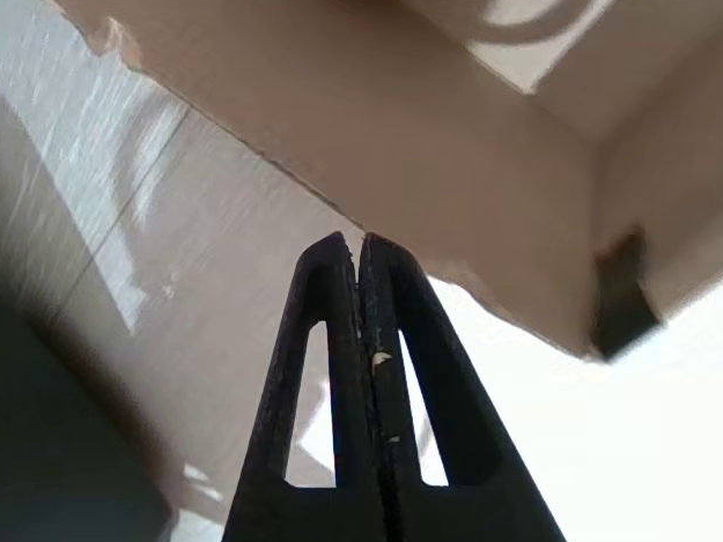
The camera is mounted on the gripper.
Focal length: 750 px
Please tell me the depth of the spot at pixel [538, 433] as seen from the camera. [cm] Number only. 34.2
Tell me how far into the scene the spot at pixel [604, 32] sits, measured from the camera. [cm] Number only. 25.1
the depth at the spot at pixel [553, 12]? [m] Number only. 0.251
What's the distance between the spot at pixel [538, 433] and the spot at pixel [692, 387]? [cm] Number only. 6.8
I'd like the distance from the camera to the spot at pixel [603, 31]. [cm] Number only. 25.1
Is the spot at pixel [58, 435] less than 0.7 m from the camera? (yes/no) Yes.
